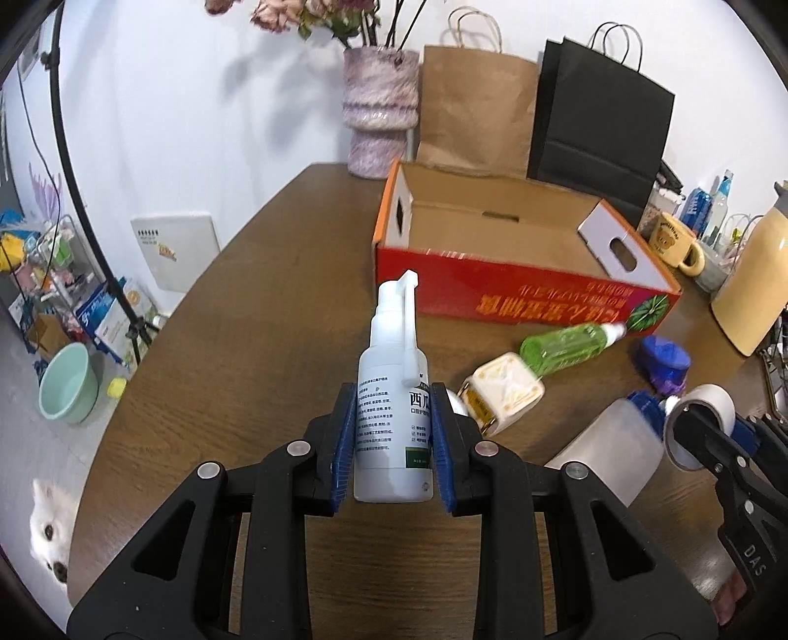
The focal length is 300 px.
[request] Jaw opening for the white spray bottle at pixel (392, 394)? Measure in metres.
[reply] ~0.026 metres.
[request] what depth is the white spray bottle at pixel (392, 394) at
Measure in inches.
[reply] ~4.0 inches.
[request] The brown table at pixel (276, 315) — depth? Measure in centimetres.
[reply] ~25.8 centimetres.
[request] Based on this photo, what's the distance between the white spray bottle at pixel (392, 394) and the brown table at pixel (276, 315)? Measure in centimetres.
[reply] ~18.8 centimetres.
